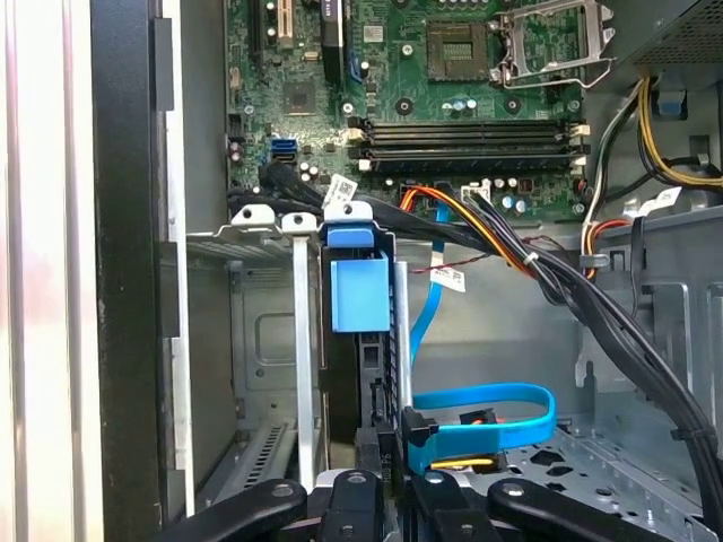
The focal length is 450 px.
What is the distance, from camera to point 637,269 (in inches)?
9.53

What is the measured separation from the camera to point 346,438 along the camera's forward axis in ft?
0.539

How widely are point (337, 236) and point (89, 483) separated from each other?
0.938 feet

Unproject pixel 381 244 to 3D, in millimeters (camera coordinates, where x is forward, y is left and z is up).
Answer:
(172, -8, 13)

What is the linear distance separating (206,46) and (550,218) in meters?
0.245

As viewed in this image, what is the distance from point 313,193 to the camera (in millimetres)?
238

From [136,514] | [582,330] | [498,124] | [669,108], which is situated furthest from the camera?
[669,108]

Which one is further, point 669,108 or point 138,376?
point 669,108

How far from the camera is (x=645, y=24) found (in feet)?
0.839

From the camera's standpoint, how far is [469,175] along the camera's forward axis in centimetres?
30.1

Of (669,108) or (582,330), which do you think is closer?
(582,330)

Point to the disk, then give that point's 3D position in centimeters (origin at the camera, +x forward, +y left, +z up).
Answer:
(367,385), at (16.5, -0.3, -4.0)

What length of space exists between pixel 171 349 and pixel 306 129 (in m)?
0.199

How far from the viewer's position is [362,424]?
165 mm

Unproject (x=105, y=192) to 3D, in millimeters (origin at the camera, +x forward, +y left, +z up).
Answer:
(142, 82, 27)

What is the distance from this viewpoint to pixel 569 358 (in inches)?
12.75

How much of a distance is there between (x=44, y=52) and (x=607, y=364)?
0.432m

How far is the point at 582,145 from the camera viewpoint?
29.0 cm
